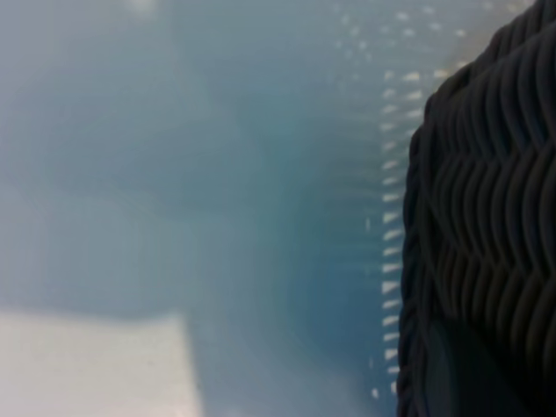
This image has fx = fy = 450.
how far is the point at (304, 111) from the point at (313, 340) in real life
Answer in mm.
About 68 mm apart.
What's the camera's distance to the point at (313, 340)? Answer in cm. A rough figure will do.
Close to 14 cm.
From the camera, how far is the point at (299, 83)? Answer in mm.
Roughly 132 mm from the viewpoint.
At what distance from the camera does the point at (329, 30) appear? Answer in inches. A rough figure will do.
The point at (329, 30) sits about 5 in away.
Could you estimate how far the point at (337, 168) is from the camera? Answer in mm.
About 136 mm from the camera.
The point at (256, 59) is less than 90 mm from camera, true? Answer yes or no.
no
